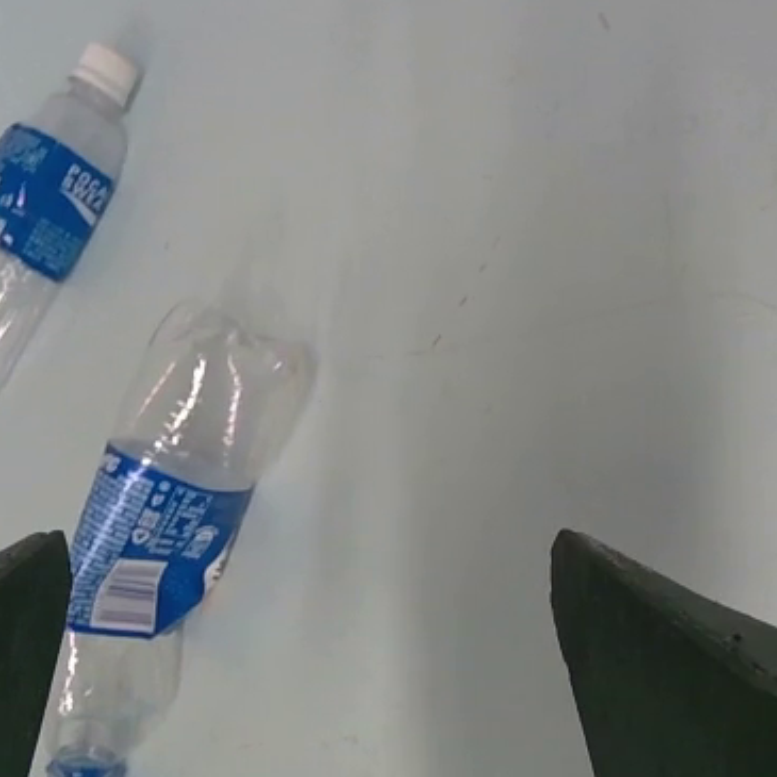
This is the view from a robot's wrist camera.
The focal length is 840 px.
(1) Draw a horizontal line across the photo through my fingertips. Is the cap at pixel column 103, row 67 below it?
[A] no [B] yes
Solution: A
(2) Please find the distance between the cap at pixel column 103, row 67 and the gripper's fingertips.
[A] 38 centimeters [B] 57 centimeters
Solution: A
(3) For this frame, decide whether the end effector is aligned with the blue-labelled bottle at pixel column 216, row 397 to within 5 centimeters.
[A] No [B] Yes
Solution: A
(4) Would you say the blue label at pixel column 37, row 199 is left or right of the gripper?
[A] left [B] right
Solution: A
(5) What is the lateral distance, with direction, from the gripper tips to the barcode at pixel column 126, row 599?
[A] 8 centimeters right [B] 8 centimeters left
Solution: B
